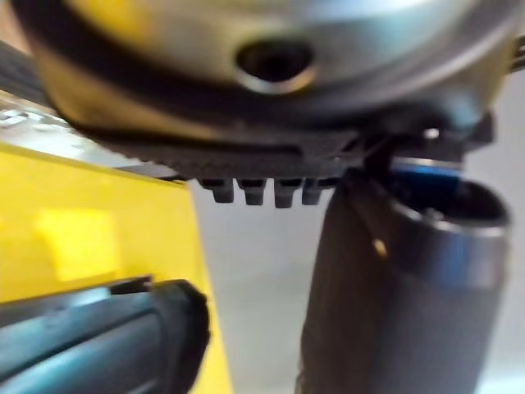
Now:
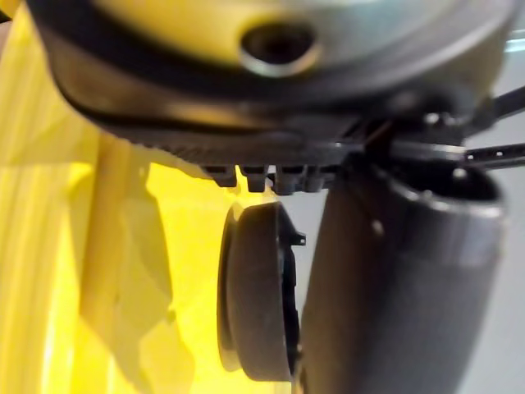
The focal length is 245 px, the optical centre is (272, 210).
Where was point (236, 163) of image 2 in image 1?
on the gripper
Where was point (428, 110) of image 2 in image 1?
on the gripper
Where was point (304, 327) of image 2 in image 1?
on the gripper
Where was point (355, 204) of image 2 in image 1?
on the gripper
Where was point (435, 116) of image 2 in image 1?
moved
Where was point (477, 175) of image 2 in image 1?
on the gripper
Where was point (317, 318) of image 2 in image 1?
on the gripper
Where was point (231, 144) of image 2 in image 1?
on the gripper
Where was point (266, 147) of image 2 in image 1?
on the gripper
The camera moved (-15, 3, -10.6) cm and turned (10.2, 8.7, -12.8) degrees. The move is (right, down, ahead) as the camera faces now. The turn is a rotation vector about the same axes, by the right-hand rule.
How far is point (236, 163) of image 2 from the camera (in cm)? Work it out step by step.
In image 1: it moves with the camera, so can't triangulate
Depth by eye ≈ 7.5 cm
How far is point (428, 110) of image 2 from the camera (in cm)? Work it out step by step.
In image 1: it moves with the camera, so can't triangulate
Depth by eye ≈ 4.9 cm
